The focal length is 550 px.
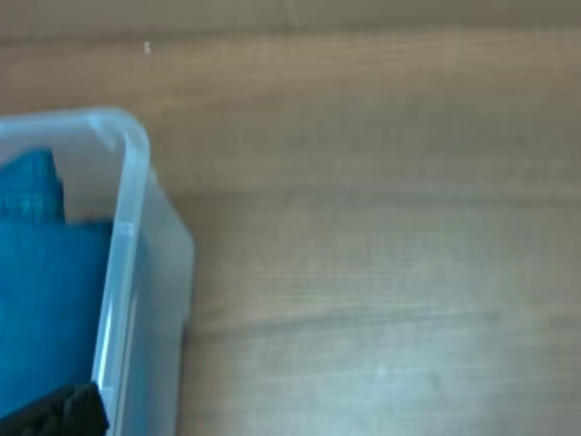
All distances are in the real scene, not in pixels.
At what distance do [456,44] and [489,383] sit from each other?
0.931 feet

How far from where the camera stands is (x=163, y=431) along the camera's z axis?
1.120 ft

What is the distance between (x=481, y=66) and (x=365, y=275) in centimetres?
20.8

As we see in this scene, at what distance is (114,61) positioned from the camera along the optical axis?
521mm

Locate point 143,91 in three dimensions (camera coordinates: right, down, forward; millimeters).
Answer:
(-129, -113, 501)

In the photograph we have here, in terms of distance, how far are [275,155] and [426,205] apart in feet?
0.425

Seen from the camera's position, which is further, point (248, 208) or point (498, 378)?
point (248, 208)

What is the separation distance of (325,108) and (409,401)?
243mm

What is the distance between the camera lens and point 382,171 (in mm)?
423

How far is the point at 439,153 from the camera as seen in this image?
1.379 ft

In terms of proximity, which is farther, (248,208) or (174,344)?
(248,208)

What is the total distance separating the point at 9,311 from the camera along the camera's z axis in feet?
0.915

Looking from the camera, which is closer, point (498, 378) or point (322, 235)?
point (498, 378)

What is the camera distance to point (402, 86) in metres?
0.451

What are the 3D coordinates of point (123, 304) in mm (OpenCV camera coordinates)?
(-79, 41, 270)

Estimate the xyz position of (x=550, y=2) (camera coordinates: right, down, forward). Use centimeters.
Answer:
(22.0, -18.3, 43.5)

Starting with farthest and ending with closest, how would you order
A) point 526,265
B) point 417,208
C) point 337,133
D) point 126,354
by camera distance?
point 337,133
point 417,208
point 526,265
point 126,354

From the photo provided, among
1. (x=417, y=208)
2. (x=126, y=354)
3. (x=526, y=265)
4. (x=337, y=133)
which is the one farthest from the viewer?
(x=337, y=133)

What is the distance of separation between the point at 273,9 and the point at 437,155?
0.197m

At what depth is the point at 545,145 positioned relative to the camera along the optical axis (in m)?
0.405

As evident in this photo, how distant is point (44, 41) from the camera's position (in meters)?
0.548

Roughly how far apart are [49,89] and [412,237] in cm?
35.9

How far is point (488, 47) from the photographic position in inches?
17.73
